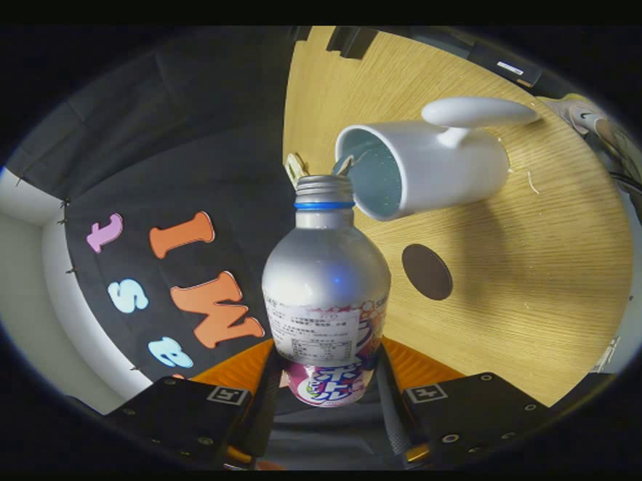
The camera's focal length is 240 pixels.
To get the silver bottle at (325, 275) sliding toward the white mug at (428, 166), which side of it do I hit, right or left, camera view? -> left
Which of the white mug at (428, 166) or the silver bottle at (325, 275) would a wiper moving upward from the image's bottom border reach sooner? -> the silver bottle
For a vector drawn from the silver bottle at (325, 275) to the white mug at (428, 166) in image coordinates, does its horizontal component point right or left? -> right
